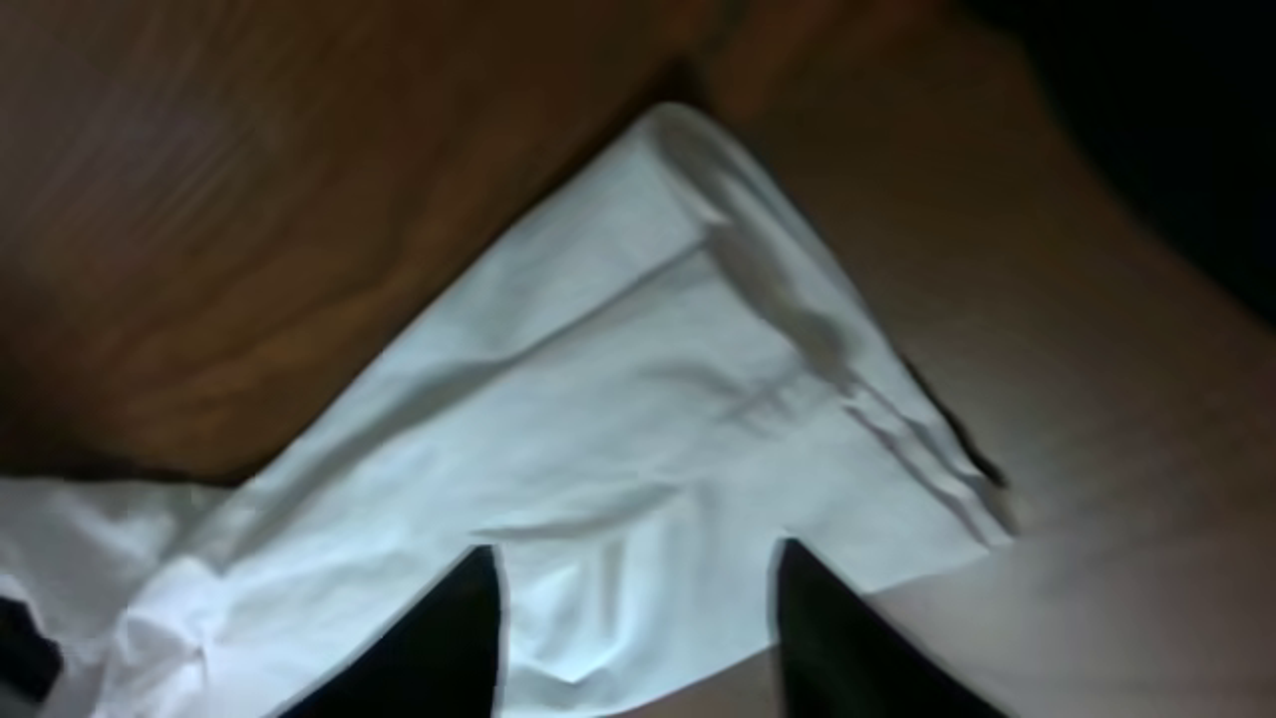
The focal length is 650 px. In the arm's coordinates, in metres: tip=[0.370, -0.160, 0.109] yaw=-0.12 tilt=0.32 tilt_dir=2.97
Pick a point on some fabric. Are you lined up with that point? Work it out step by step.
Fabric: pixel (640, 409)
Going straight down, the gripper lands at: (751, 334)
Gap right in the picture ≈ -0.034 m
Gap up in the picture ≈ -0.030 m
Picture right, in the arm's axes = (cos(yaw), sin(yaw)) = (cos(-0.12), sin(-0.12)) = (0.993, -0.120)
Picture up, in the arm's axes = (-sin(yaw), cos(yaw)) = (0.120, 0.993)
Move = gap right · picture right + gap up · picture up = -0.034 · (0.993, -0.120) + (-0.030) · (0.120, 0.993) = (-0.037, -0.026) m
Target = tip + move = (0.370, -0.160) + (-0.037, -0.026) = (0.333, -0.186) m
Length of the move = √((-0.037)² + (-0.026)²) = 0.045 m
Lined up (within 0.02 m)? 0.045 ≥ 0.02, so no
